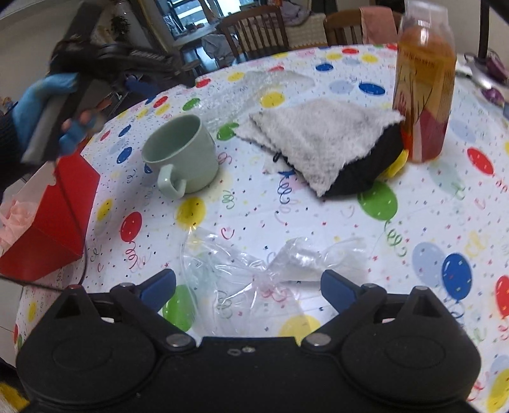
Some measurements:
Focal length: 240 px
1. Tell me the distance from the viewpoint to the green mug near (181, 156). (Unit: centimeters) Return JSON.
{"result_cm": 24.8}
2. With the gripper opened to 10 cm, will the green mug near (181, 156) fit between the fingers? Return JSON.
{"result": true}
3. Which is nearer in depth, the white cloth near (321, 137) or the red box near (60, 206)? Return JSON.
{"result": "white cloth"}
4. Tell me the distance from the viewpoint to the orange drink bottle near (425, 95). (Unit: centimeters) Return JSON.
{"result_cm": 15.7}
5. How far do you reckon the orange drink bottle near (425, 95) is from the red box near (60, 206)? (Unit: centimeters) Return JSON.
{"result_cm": 51.3}
